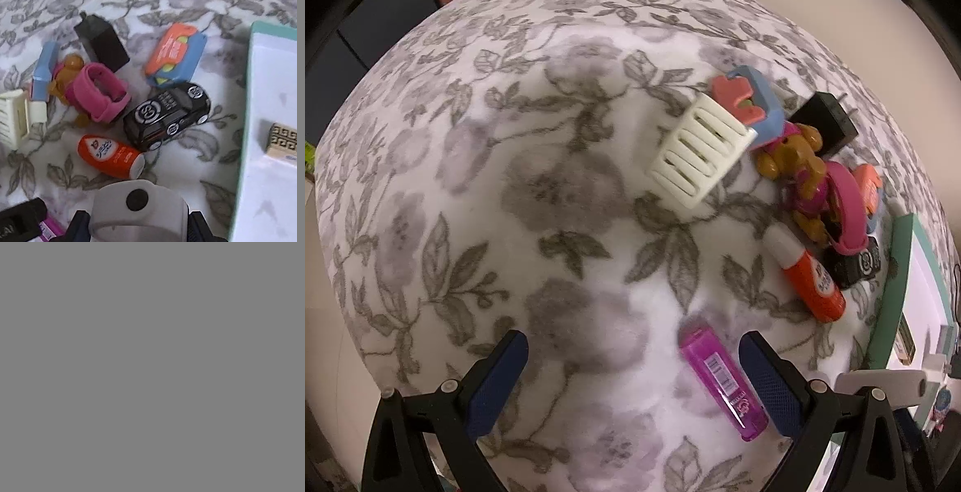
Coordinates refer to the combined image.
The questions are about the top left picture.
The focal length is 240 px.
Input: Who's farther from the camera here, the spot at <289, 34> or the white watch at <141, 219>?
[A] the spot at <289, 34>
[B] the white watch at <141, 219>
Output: A
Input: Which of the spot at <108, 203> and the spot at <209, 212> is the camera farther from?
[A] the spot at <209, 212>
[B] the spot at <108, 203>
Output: A
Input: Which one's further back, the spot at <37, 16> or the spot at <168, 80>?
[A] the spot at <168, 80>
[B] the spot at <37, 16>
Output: B
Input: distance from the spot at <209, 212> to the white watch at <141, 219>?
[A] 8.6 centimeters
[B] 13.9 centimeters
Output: A
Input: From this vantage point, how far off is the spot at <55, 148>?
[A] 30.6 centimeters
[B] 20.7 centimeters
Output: B
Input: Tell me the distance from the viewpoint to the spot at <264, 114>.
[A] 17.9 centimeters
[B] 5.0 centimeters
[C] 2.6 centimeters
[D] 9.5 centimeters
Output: A
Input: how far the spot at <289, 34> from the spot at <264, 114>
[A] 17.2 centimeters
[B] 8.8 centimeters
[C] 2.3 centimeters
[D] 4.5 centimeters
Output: B
